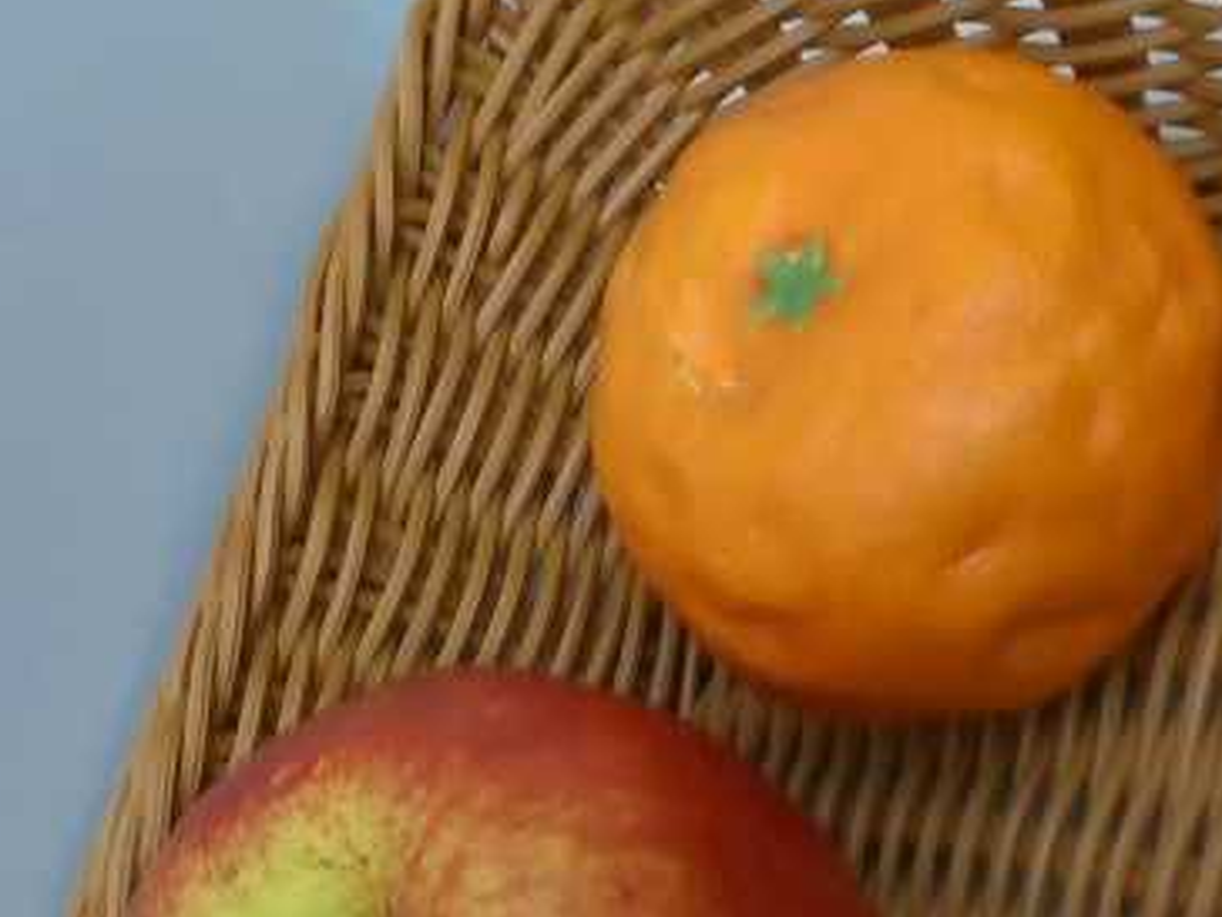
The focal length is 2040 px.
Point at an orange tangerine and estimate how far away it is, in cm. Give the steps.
Position in the image: (921, 374)
Endpoints: (845, 709), (994, 51)
Size in the image = √((994 - 845)² + (709 - 51)²) = 675 px
True size ≈ 6.4 cm
Distance from the camera = focal length × true size / size in the image = 2040 × 6.4 / 675 = 19.3 cm
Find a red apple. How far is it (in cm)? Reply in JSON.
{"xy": [448, 915], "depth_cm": 17.0}
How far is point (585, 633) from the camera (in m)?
0.245
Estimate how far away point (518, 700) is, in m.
0.183
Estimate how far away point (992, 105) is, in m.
0.189
